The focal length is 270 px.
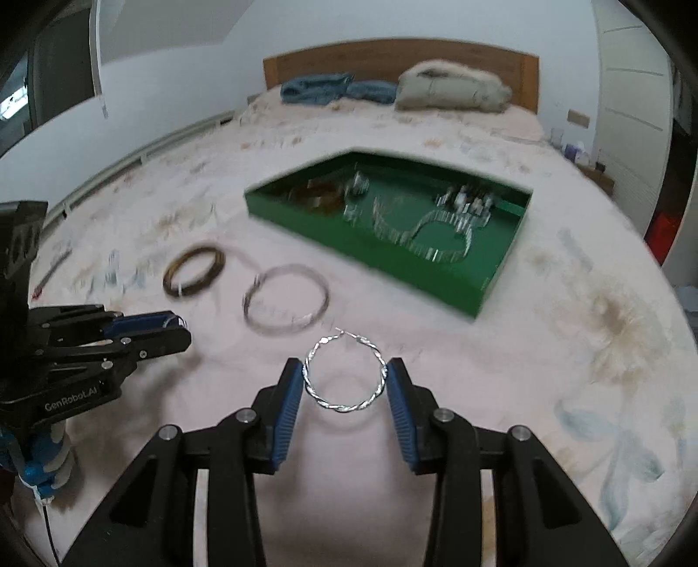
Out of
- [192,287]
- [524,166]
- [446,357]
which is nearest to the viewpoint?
[446,357]

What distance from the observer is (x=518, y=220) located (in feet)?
0.869

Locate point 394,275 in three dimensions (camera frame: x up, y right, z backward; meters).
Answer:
(0.014, 0.038, -0.206)

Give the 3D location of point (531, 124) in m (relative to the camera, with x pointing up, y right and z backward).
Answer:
(0.772, 0.846, -0.812)

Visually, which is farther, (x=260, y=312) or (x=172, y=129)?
(x=172, y=129)

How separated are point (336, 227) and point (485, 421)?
18.4cm

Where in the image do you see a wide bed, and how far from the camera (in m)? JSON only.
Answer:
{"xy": [545, 349], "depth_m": 0.143}

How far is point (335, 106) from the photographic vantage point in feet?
3.869

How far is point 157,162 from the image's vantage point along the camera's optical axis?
89.4 cm

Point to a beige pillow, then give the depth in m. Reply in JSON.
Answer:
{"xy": [454, 90], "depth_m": 0.855}

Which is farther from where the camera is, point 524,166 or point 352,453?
point 524,166

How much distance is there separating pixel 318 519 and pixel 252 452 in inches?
2.82

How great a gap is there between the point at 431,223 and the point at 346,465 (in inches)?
9.50

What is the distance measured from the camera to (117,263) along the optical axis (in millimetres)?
283

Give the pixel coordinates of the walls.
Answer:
(166, 92)

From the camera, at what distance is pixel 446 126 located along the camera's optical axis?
2.469 feet

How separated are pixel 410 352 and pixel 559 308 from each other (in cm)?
13.3

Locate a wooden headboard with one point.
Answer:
(393,57)

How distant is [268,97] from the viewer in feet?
4.324

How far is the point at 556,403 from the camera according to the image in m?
0.115

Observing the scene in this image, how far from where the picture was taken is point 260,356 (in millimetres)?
172
